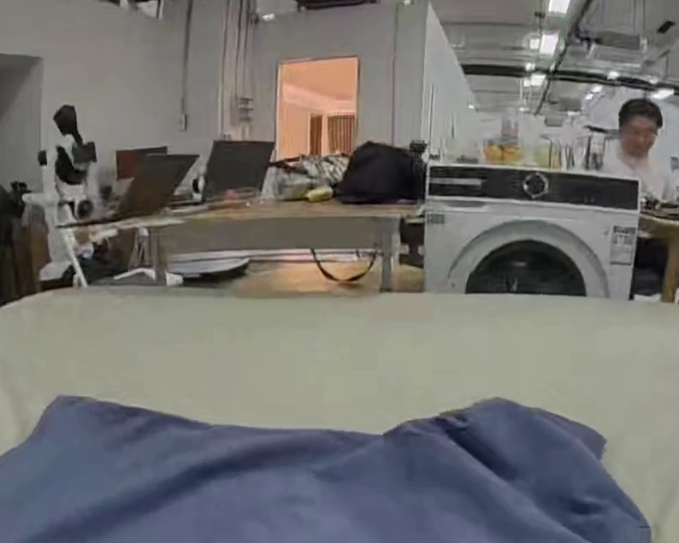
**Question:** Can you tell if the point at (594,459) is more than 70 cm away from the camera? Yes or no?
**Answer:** no

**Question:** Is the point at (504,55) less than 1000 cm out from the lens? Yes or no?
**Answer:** yes

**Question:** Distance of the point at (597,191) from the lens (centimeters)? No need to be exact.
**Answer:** roughly 114 cm

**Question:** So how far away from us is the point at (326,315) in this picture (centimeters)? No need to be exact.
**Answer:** roughly 87 cm

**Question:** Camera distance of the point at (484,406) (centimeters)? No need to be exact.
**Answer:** roughly 36 cm

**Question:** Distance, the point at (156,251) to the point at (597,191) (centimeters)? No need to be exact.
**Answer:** roughly 133 cm

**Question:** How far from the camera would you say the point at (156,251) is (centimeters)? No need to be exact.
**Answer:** roughly 157 cm

